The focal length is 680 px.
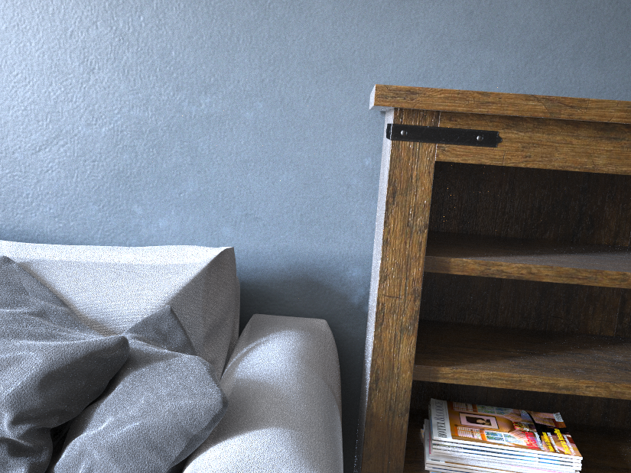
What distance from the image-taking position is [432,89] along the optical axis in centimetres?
123

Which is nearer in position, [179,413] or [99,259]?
[179,413]

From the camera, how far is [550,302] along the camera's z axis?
5.63 feet

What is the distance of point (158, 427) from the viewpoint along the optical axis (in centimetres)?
106

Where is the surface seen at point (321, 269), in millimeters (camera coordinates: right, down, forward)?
(16, 87, 1783)

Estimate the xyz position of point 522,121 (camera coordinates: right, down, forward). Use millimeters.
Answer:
(388, -215, 1279)

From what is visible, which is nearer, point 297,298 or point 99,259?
point 99,259

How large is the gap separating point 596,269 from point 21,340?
1.10 m

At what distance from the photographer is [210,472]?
980mm

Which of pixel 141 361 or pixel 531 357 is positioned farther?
pixel 531 357

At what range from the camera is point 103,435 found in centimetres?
109

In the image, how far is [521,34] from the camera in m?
1.66

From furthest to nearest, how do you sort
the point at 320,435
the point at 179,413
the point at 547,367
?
the point at 547,367, the point at 320,435, the point at 179,413

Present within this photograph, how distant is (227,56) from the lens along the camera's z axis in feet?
5.60

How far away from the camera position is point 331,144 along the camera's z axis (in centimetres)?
173

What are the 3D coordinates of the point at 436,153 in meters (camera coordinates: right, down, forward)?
(0.23, -0.16, 1.30)

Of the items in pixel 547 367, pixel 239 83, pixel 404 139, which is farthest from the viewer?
pixel 239 83

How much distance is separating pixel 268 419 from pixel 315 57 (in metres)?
0.94

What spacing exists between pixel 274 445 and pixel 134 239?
917 mm

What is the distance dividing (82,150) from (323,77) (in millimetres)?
658

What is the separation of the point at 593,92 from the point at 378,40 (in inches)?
21.2

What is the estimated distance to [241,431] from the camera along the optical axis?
110cm

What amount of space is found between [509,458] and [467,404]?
0.23m
